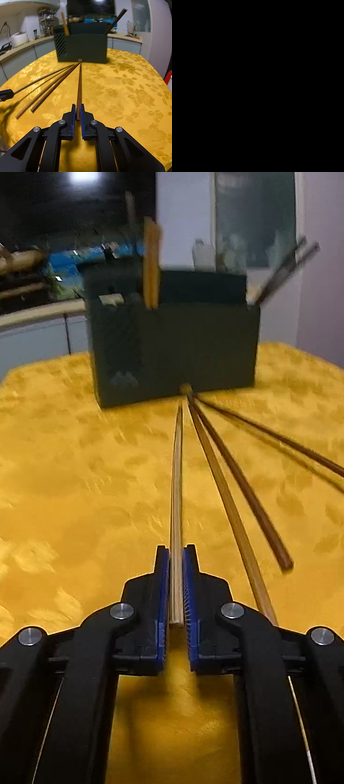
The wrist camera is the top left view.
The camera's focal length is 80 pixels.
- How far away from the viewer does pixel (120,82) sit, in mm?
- Around 214 mm.
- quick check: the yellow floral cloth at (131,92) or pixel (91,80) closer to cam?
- It's the yellow floral cloth at (131,92).
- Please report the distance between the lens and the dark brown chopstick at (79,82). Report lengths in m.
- Its depth is about 0.211 m.
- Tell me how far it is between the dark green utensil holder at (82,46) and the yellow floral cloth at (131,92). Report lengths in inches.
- The distance is about 9.0 in.
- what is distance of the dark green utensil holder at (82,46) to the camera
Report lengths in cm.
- The dark green utensil holder at (82,46) sits about 27.8 cm away.
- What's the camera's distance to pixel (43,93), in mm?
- 178 mm or so.
